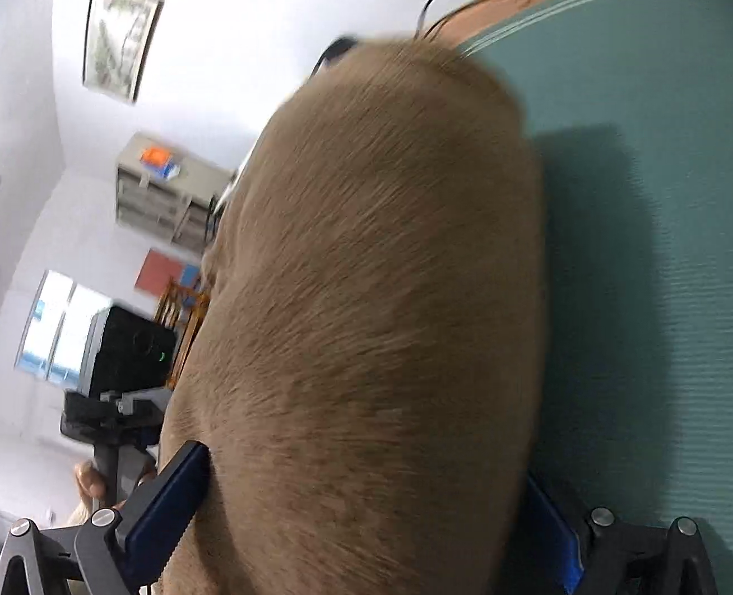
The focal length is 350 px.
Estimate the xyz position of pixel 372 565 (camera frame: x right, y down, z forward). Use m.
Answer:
(0.002, 0.053, 0.054)

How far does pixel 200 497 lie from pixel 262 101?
268.7cm

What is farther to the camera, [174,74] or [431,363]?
[174,74]

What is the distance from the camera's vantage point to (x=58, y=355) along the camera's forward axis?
2.88 metres

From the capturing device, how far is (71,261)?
3.06m

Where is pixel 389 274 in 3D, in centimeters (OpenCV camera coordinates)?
(0.5, -0.5, 7.7)

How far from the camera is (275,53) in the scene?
1.76m

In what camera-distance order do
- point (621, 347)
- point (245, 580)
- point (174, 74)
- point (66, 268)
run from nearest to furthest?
point (245, 580) → point (621, 347) → point (174, 74) → point (66, 268)

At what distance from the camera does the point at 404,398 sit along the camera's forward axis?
2.64 inches

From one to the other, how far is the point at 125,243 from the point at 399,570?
466.4 cm

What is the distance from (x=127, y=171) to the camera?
2.64m

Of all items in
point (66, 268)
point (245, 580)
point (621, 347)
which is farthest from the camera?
point (66, 268)

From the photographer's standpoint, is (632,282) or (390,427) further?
(632,282)

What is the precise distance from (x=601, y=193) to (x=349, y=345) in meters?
0.12

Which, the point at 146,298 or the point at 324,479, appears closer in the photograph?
the point at 324,479

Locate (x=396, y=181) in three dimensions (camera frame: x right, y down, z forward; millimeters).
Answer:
(7, -29, 83)

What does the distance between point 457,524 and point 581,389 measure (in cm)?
6.4

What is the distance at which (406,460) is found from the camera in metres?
0.06

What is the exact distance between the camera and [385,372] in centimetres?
6.9

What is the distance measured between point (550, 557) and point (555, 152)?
167 millimetres

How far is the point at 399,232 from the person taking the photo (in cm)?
7.9

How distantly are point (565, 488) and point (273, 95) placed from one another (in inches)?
103.90

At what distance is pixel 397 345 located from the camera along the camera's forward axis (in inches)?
2.78
